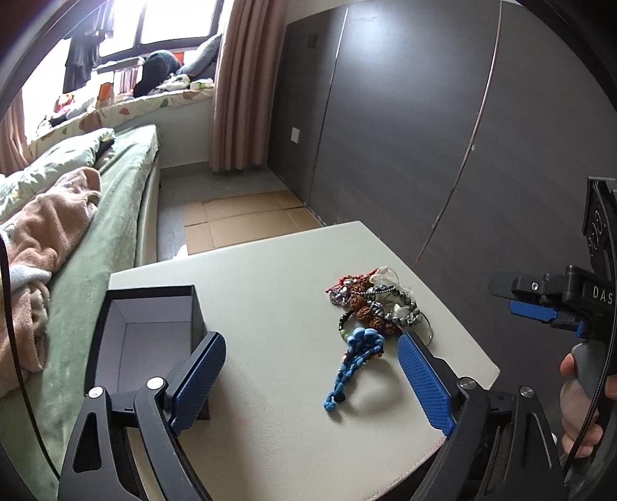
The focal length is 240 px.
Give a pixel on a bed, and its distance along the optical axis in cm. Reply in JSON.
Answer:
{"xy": [110, 225], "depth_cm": 33.9}

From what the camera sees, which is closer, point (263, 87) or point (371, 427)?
point (371, 427)

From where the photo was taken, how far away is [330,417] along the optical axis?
18.9 cm

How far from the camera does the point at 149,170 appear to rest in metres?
0.768

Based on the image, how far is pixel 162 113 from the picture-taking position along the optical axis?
1064 mm

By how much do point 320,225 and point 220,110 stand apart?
968mm

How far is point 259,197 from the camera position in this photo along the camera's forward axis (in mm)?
1357

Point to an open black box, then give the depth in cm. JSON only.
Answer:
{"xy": [147, 332], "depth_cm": 21.0}

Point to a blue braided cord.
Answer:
[357, 362]

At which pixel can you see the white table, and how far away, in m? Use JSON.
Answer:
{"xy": [270, 301], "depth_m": 0.279}

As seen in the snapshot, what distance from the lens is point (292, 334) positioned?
0.825 feet

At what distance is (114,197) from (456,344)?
73.4cm

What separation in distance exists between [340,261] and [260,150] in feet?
4.910

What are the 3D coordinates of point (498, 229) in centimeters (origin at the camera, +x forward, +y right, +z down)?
(46.3, 48.3, -10.0)

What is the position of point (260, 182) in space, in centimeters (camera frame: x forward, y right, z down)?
(151.3, -34.1, -58.4)

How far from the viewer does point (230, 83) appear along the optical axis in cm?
105.8

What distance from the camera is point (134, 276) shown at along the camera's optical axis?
10.29 inches

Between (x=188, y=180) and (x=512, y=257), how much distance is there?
70.22 inches

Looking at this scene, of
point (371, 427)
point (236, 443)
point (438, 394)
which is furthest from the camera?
point (371, 427)

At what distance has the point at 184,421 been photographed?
60 millimetres

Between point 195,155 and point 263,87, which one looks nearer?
point 263,87
